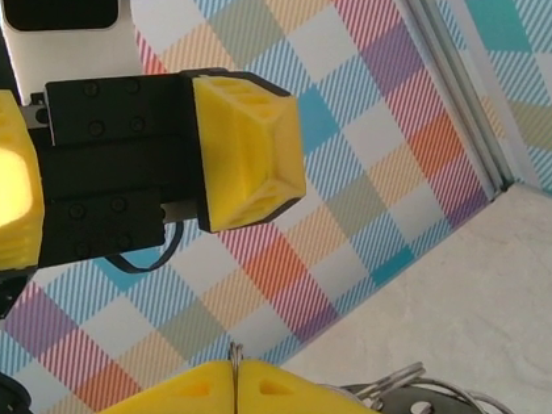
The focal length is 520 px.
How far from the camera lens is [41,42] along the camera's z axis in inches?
7.23

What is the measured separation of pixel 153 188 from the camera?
0.203m

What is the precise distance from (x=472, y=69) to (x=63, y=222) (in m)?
0.786

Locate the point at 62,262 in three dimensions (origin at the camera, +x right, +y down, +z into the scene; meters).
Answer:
(-0.080, 0.021, 0.188)

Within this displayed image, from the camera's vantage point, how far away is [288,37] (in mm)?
767

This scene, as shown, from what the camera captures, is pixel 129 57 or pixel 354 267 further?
pixel 354 267

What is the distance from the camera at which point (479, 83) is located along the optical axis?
33.31 inches

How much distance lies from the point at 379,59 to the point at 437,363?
0.459 m

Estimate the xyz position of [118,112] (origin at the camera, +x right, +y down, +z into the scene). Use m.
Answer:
(-0.061, -0.037, 0.194)

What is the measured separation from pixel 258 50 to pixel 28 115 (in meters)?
0.608

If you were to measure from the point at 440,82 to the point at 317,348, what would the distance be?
48.2 cm

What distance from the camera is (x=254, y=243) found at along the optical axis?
85.2 centimetres

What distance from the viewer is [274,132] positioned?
0.471 feet

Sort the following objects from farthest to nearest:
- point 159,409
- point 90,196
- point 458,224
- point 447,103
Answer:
point 458,224 > point 447,103 > point 90,196 > point 159,409

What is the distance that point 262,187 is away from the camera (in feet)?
0.496

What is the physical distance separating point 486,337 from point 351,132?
0.360m

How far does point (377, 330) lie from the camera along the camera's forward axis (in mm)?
820

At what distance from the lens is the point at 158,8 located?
69.3 centimetres

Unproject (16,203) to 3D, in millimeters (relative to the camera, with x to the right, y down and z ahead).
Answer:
(-60, -1, 114)

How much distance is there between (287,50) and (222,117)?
25.12 inches

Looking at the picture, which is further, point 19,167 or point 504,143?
point 504,143

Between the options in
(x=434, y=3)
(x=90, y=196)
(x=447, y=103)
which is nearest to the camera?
(x=90, y=196)

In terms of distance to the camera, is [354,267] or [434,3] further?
[354,267]
